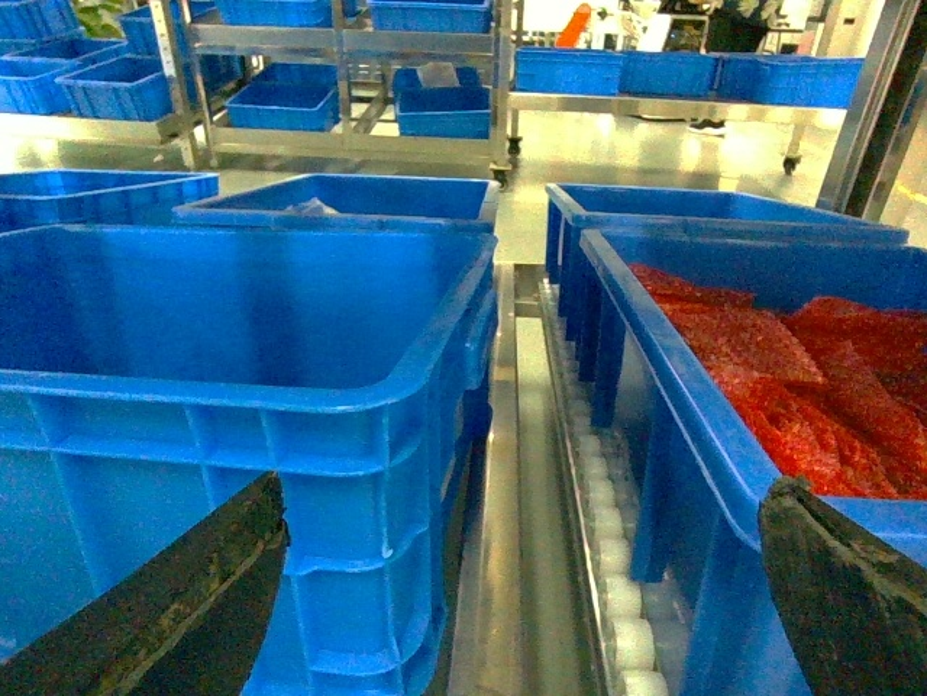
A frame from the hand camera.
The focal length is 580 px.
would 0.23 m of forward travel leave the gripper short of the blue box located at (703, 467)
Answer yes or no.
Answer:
no
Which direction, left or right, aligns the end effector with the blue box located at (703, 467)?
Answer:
Right, as far as I can tell.
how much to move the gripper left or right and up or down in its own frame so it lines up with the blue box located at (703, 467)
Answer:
Shift 0.074 m right and 0.072 m down.
